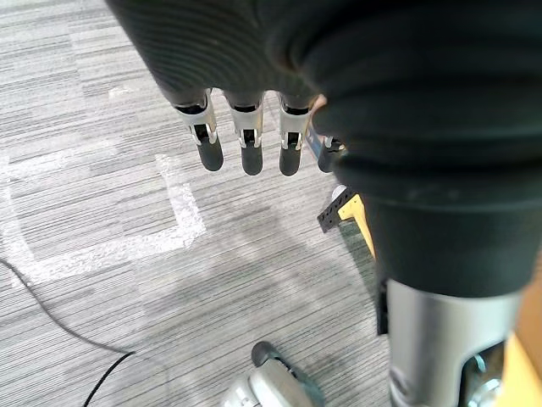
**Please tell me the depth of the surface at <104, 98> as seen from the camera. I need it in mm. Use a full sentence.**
Relative to the camera, the surface at <104, 98> sits at a depth of 648 millimetres.

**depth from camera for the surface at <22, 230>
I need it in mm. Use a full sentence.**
The estimated depth of the surface at <22, 230> from the camera is 531 millimetres.

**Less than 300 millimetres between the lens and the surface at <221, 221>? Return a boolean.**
False

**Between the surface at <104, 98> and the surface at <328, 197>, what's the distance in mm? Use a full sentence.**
The Euclidean distance from the surface at <104, 98> to the surface at <328, 197> measures 622 millimetres.

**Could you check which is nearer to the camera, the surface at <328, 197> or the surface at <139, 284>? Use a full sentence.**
Between the surface at <328, 197> and the surface at <139, 284>, the one closer to the camera is the surface at <139, 284>.

